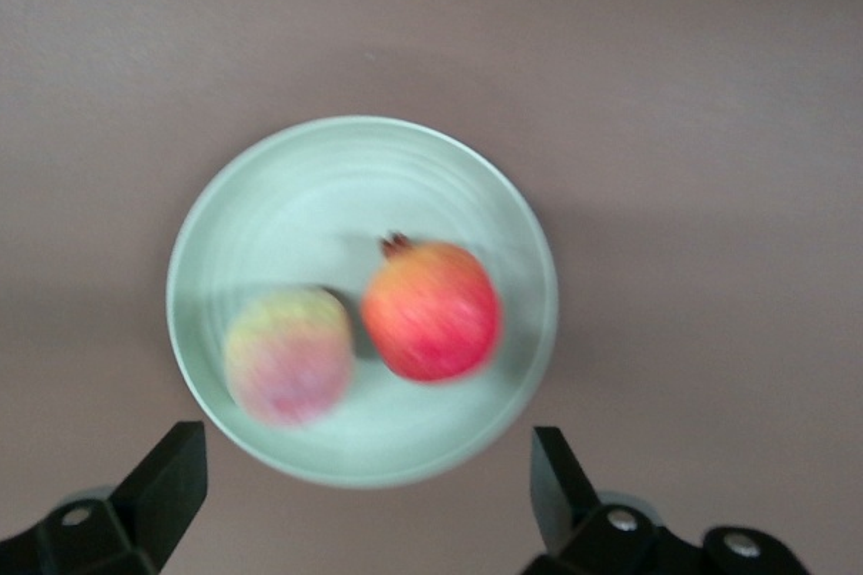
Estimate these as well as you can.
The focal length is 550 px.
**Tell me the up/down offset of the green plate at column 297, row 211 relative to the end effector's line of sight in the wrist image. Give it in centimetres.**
5.3 cm up

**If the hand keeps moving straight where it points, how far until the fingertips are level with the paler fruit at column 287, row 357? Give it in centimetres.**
12.2 cm

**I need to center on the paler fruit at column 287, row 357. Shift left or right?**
left

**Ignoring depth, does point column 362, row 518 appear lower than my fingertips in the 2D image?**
yes

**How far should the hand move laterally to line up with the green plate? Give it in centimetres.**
5.6 cm left

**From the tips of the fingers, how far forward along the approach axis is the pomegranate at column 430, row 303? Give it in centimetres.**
11.8 cm

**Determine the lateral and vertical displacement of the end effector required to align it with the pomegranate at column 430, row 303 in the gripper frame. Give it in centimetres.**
2.2 cm right, 1.2 cm up

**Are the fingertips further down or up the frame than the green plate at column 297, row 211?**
down

